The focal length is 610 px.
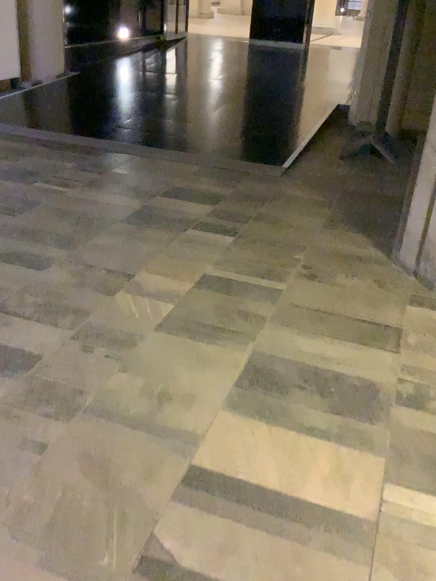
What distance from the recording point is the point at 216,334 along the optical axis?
2779 millimetres

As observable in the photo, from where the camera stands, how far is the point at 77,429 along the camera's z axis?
83.7 inches

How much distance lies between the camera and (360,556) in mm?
1755

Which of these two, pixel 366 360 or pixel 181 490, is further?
pixel 366 360

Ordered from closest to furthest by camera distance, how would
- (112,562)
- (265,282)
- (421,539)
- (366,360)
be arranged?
(112,562), (421,539), (366,360), (265,282)

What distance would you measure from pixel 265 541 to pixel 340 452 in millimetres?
487

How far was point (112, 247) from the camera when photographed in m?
3.54

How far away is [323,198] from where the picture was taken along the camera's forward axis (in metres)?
4.60

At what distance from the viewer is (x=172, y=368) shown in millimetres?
2510

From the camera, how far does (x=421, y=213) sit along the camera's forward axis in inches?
132

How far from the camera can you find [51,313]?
9.25 ft

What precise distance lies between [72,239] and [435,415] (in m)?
2.23

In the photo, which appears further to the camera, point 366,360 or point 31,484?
point 366,360

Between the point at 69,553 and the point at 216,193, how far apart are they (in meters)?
3.30

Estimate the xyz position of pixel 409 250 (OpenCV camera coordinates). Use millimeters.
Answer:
(1062, -222, 3444)

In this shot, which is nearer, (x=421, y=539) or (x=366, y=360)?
(x=421, y=539)

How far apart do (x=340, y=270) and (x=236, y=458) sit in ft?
5.68

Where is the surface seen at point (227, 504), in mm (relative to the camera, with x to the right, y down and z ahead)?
(29, 648, 1880)

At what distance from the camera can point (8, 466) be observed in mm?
1932

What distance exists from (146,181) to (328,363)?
8.71 ft

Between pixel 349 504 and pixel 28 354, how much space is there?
4.52 feet

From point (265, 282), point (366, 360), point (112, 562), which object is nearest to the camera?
point (112, 562)

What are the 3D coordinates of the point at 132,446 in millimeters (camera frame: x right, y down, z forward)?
(-288, 526, 2069)
